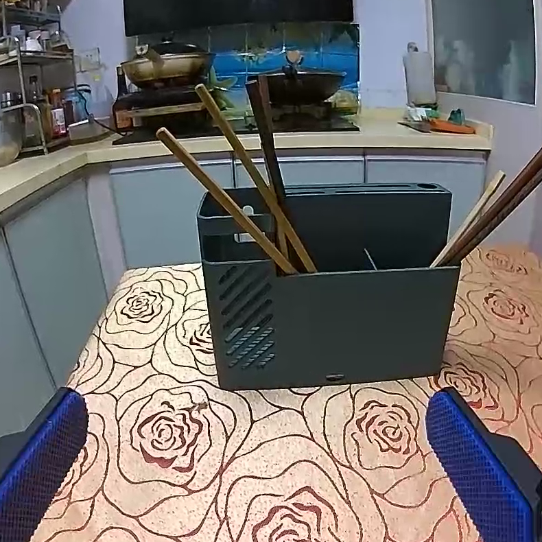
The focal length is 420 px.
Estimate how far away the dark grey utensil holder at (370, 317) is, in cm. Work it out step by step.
Physical span ~ 17.2 cm
Edge pixels: (323, 186), (341, 383)
Span in the image = sqrt((341 - 323)**2 + (383 - 186)**2) = 198 px
Depth = focal length * physical span / span in the image = 420 * 17.2 / 198 = 36.5 cm
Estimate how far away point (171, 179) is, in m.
1.159
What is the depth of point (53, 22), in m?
1.326
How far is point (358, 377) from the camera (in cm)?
36.3
